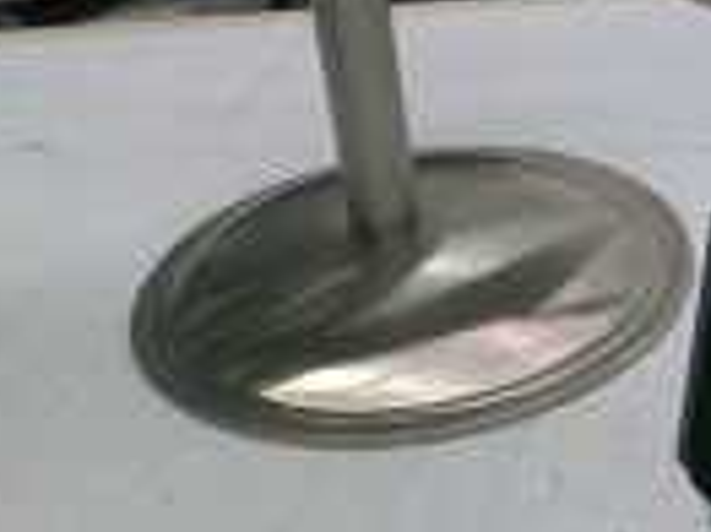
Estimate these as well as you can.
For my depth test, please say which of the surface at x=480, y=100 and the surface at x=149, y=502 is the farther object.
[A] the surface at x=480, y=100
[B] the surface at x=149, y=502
A
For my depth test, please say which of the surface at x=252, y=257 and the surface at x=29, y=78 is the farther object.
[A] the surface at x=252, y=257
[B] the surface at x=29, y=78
B
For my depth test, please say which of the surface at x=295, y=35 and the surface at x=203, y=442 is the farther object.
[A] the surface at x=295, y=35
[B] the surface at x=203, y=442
A
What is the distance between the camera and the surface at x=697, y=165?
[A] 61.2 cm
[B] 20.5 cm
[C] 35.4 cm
C
